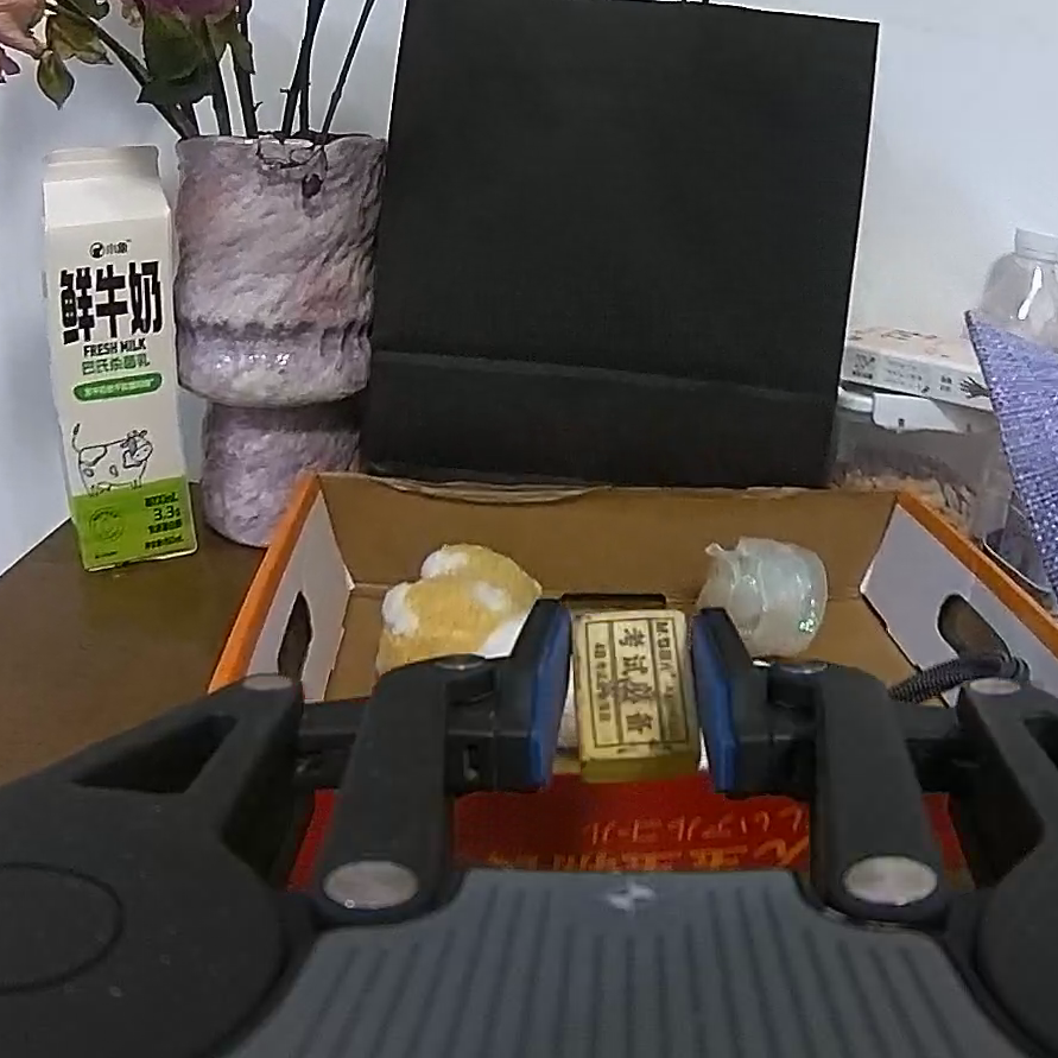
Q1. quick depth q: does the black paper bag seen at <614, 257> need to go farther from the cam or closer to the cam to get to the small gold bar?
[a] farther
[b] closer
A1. b

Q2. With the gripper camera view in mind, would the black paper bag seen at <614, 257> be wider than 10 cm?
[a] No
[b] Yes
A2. b

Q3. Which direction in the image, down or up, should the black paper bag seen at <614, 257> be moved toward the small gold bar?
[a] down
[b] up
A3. a

